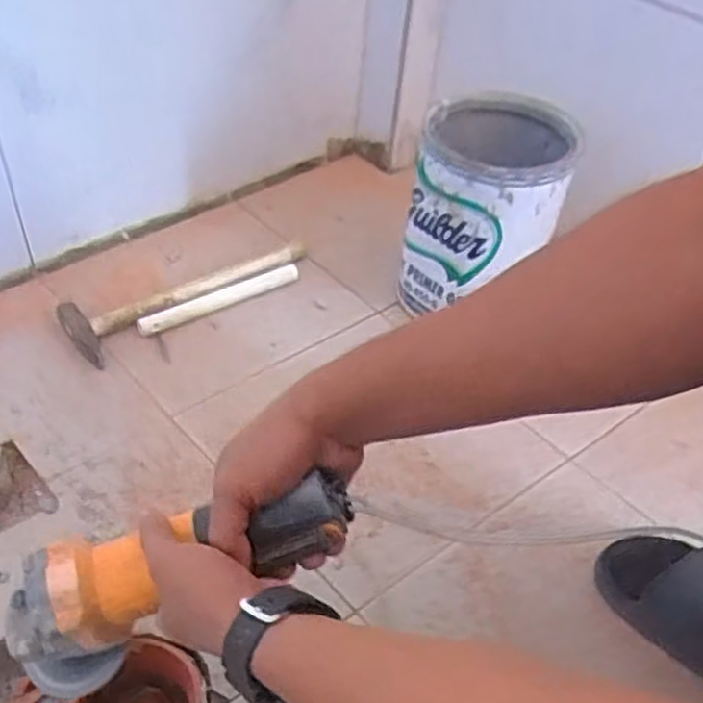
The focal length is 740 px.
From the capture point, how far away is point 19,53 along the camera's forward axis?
2.872 ft

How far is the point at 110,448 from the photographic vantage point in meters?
0.760

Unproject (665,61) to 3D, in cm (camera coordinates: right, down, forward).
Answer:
(34.1, -29.9, 94.1)

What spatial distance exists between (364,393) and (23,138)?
2.316ft

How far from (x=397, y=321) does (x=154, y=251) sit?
34.1 centimetres

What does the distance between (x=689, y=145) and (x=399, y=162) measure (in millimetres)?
447

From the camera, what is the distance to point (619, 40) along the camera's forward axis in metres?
0.958

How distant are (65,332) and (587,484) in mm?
610

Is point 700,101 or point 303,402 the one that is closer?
point 303,402

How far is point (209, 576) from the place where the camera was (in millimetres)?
398

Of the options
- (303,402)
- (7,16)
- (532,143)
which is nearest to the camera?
(303,402)

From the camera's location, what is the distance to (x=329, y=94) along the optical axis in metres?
1.169

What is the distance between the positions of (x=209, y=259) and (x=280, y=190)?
16.2 cm

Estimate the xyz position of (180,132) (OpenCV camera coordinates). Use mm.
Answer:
(-232, -274, 1079)

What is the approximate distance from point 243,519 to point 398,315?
58.0 centimetres

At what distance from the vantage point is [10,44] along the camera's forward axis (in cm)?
86.2

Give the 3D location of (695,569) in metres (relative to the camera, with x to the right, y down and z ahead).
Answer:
(0.305, 0.197, 0.650)

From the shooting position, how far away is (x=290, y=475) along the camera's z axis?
0.438 metres

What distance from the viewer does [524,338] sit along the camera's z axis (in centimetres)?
40.4

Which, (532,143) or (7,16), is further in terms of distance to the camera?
(532,143)

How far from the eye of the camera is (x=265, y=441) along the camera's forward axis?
43.9 cm

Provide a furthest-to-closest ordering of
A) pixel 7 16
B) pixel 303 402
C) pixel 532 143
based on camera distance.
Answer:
pixel 532 143 > pixel 7 16 > pixel 303 402

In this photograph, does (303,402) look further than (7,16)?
No
